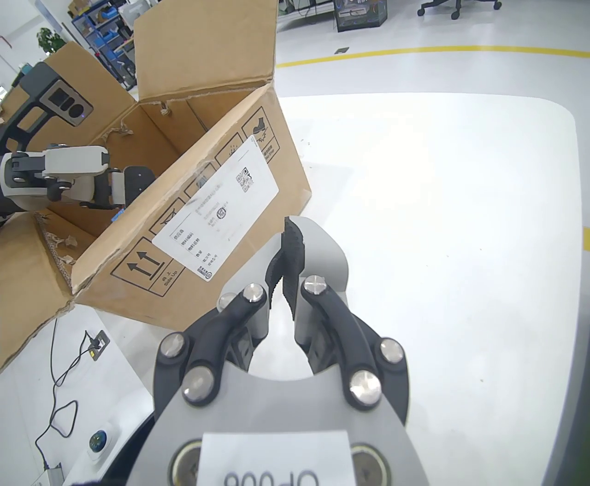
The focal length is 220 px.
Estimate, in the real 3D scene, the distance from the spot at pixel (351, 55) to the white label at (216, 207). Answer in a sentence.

A straight line from the spot at pixel (351, 55) to the white label at (216, 207) would be 2.426 meters long.

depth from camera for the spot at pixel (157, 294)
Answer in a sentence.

The depth of the spot at pixel (157, 294) is 0.175 meters.

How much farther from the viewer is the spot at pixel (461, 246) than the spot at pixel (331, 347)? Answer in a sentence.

The front-to-back separation from the spot at pixel (331, 347) back to the spot at pixel (461, 246) is 0.149 meters.

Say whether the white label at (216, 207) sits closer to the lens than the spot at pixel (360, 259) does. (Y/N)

Y

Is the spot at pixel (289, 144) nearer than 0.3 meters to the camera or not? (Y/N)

Y

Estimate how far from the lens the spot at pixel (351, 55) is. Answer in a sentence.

In camera coordinates, the spot at pixel (351, 55) has a depth of 1.904 meters.

